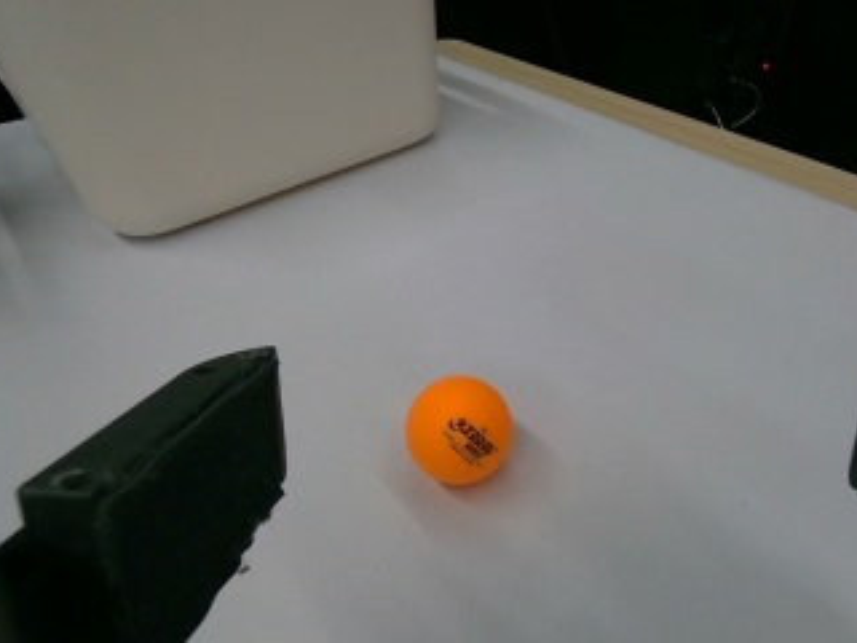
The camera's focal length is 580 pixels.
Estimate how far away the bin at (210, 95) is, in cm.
34.0
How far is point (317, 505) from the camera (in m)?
0.22
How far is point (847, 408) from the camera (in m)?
0.24
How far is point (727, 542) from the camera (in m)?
0.20
